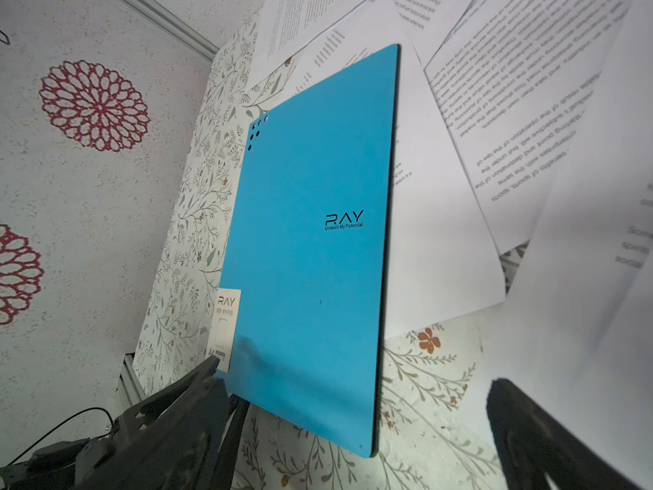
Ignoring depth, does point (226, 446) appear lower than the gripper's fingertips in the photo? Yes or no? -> Yes
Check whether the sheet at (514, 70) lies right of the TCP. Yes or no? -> Yes
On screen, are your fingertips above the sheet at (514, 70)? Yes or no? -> No
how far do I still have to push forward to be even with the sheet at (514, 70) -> About 134 millimetres
